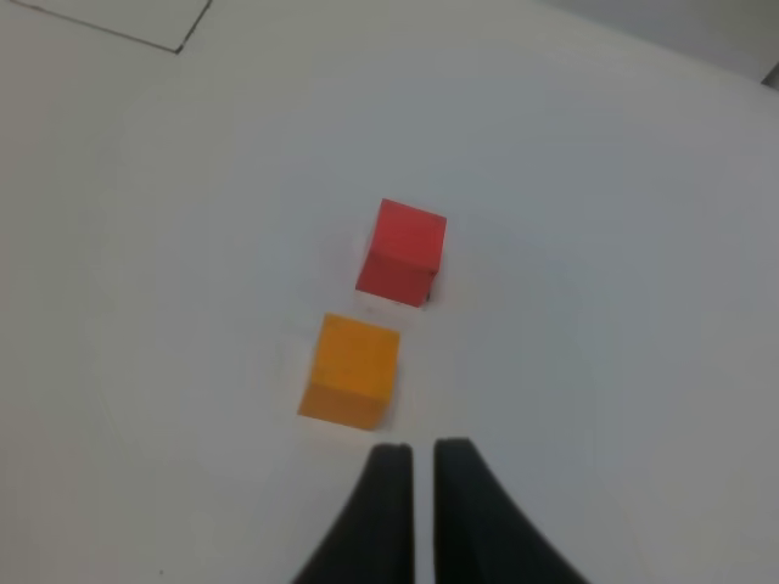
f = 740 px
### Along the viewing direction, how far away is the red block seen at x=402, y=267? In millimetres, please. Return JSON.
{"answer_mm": 405}

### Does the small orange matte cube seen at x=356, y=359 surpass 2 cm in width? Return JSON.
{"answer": true}

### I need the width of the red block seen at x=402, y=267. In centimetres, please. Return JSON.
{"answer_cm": 4.0}

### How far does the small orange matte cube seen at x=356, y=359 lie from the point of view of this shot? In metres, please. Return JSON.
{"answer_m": 0.356}

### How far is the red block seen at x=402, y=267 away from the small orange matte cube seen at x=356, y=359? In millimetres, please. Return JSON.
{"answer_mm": 71}

